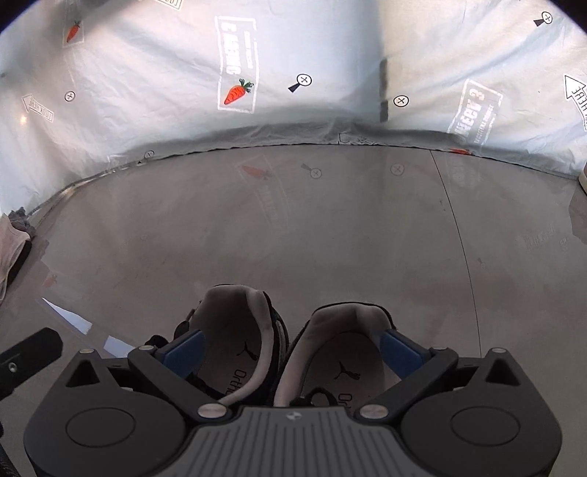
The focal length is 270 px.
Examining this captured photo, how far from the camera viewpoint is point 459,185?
1.153ft

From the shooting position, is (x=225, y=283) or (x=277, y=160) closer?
(x=225, y=283)

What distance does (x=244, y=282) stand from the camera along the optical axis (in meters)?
0.290

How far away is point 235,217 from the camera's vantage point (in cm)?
36.5

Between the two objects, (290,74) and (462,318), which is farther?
(290,74)

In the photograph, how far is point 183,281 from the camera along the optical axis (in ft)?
0.998

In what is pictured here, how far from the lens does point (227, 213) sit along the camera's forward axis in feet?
1.225

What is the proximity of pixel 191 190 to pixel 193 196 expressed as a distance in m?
0.027

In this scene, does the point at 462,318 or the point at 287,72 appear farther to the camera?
the point at 287,72

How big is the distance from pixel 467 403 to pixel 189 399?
71 mm

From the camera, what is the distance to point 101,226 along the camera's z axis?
1.392ft

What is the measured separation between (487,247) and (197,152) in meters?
0.571

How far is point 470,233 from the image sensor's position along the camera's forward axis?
289mm

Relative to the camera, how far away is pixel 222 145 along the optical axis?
528mm

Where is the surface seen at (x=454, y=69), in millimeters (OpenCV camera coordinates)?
(282, -347, 322)

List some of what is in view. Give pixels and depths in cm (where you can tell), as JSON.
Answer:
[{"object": "printed sheet", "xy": [330, 73], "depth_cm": 41.0}, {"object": "black sneakers", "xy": [292, 354]}]

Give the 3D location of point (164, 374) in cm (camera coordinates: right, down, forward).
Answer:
(-3.8, 3.1, 7.0)

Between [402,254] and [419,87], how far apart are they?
0.340 meters
